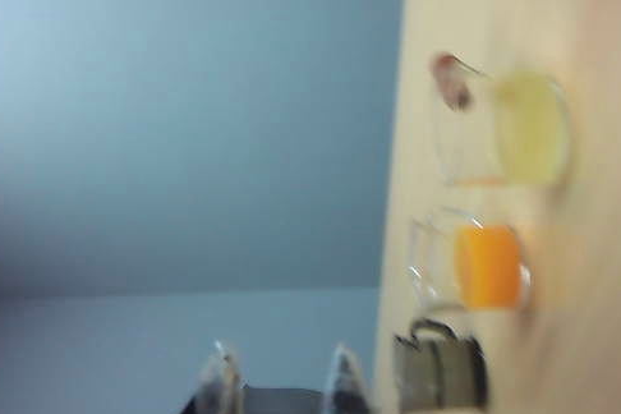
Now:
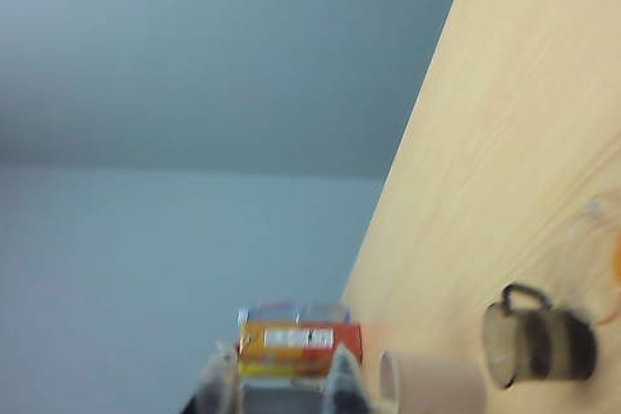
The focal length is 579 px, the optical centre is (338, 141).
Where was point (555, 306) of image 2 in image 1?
[459, 340]
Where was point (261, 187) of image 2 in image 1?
[311, 305]
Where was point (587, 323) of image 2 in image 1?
[479, 346]
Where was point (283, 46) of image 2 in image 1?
[312, 161]
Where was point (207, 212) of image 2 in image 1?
[258, 335]
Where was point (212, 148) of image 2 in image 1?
[259, 269]
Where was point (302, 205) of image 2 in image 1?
[353, 321]
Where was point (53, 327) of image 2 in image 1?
out of view
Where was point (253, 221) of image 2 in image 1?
[304, 342]
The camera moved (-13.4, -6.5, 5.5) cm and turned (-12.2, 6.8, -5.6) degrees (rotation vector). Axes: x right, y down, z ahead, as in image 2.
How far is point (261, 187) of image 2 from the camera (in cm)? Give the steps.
In image 1: (311, 305)
Lens distortion: small
With the camera's turn undone = (311, 305) rotated by (12.2, -6.8, 5.6) degrees = (234, 172)
Disparity in x = 234 - 261 = -27 px
Pixels from centre = 234 - 338 = -104 px
Depth = (focal length * move right - pixels from centre * move ahead) / disparity = (579 * (-13.4) - (-104) * 5.5) / (-27) = (-7758.6 - (-572)) / (-27) = -7186.6 / (-27) = 266.2 cm
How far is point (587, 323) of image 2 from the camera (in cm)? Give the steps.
In image 1: (479, 346)
Lens distortion: small
With the camera's turn undone = (479, 346) rotated by (12.2, -6.8, 5.6) degrees = (389, 221)
Disparity in x = 389 - 587 = -198 px
Pixels from centre = 389 - 338 = 51 px
Depth = (focal length * move right - pixels from centre * move ahead) / disparity = (579 * (-13.4) - 51 * 5.5) / (-198) = (-7758.6 - 280.5) / (-198) = -8039.1 / (-198) = 40.6 cm
